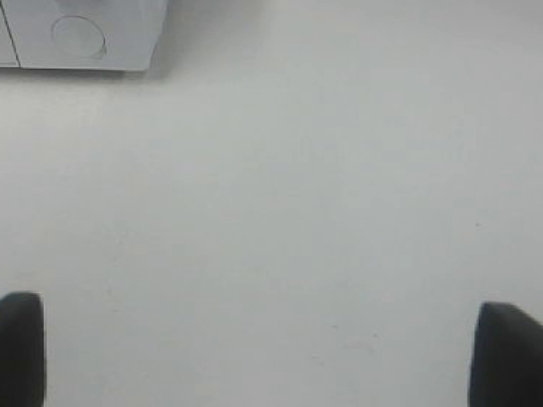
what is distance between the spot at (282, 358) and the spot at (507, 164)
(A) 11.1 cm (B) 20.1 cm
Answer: B
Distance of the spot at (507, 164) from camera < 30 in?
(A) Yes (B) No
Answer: A
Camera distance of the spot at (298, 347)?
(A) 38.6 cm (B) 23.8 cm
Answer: A
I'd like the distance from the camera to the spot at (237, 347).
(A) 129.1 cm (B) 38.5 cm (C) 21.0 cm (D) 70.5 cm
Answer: B
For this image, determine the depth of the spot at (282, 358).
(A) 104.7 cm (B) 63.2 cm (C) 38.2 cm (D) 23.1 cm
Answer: C
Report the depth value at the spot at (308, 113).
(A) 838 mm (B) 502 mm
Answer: B
